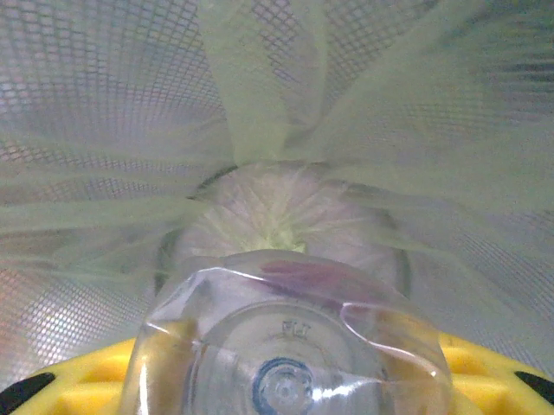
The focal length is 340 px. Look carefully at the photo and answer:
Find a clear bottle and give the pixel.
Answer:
(286,347)

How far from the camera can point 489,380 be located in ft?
0.194

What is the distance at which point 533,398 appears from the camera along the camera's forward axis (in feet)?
0.178

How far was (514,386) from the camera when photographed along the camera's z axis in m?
0.058

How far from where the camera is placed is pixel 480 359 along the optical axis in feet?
0.220
